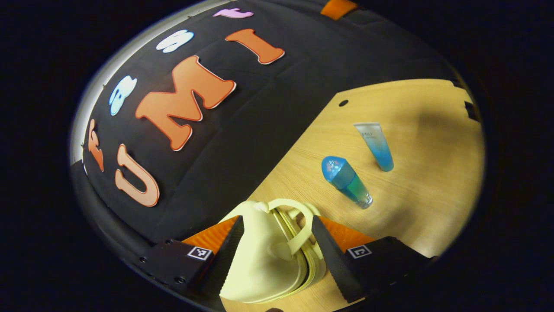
<question>nearer the camera? the spot at pixel 357,244 or the spot at pixel 187,103
A) the spot at pixel 187,103
B) the spot at pixel 357,244</question>
<answer>B</answer>
<question>Is the spot at pixel 217,114 less than 90 cm from the camera?
A) No
B) Yes</question>
<answer>B</answer>
<question>Which of the spot at pixel 232,186 and the spot at pixel 177,84 is the camera farther from?
A) the spot at pixel 177,84
B) the spot at pixel 232,186</question>
<answer>B</answer>
